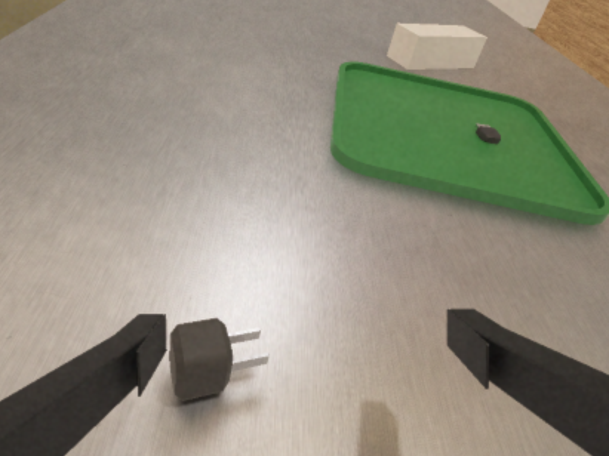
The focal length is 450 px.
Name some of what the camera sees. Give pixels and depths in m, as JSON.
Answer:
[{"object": "plug", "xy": [488, 133], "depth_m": 0.423}, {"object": "charger", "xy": [206, 357], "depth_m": 0.178}, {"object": "tray", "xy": [452, 145], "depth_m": 0.410}, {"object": "block", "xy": [434, 46], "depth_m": 0.550}]

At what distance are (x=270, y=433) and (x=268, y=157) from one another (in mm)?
204

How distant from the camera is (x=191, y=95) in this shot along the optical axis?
1.285 ft

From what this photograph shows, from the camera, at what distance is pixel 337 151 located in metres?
0.35

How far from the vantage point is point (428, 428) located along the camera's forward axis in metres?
0.21

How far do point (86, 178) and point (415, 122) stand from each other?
301 millimetres

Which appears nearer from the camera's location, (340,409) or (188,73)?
(340,409)

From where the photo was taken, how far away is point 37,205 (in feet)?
0.84

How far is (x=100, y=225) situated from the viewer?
0.25 metres

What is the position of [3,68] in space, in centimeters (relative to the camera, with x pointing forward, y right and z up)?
(36.2, -25.8, 13.7)

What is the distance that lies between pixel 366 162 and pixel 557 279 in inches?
5.87

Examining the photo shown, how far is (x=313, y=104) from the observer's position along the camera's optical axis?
16.78 inches

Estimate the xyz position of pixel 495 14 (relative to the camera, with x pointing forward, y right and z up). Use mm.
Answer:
(934, 411, 463)

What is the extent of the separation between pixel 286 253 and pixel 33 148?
7.37 inches

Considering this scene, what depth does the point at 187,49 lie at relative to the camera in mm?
469

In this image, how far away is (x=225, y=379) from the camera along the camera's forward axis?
0.19m
